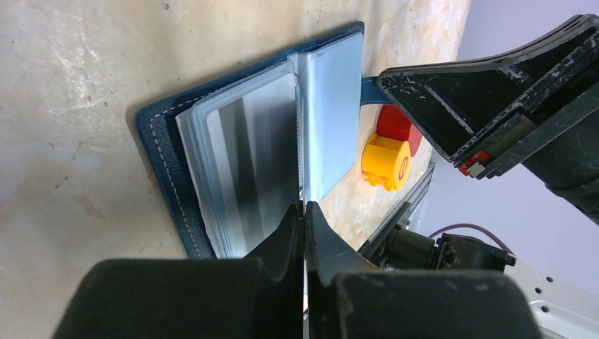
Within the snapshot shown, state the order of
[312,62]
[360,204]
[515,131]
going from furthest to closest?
[360,204]
[515,131]
[312,62]

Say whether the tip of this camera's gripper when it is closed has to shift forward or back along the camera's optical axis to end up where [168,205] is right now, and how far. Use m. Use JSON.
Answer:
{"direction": "back", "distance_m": 0.037}

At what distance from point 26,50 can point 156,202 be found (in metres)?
0.057

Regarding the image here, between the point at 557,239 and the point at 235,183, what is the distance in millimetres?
738

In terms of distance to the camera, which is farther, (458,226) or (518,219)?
(458,226)

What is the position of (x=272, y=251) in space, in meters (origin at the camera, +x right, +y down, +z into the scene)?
(-0.009, 0.023, 0.085)

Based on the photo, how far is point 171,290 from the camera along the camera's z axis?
32mm

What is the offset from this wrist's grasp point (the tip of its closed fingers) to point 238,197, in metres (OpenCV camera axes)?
(-0.028, -0.008, -0.020)

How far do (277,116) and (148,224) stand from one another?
2.70 inches

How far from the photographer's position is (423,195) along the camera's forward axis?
66.9 cm

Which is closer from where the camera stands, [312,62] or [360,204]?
[312,62]

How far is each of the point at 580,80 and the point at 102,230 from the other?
0.737 ft

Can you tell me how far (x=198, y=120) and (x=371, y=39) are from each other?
16.9cm

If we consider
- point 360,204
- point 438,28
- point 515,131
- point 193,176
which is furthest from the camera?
point 438,28

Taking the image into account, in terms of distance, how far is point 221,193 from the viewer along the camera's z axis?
0.120 m

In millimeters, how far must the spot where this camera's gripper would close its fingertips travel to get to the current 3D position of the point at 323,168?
48

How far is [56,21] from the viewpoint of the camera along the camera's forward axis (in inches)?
2.85

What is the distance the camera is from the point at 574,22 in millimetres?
162

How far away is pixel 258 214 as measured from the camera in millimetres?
145

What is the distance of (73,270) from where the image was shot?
0.303 feet

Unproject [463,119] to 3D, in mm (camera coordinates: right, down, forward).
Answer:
(102, -33, 196)

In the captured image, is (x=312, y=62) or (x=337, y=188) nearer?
(x=312, y=62)

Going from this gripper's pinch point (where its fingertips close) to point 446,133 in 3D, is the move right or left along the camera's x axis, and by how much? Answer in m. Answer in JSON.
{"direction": "right", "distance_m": 0.096}

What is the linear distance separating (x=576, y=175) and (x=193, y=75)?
20.8cm

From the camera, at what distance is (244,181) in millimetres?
130

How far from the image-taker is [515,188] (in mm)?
627

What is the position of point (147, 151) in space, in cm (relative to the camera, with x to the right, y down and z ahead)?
(-5.0, -0.6, 9.8)
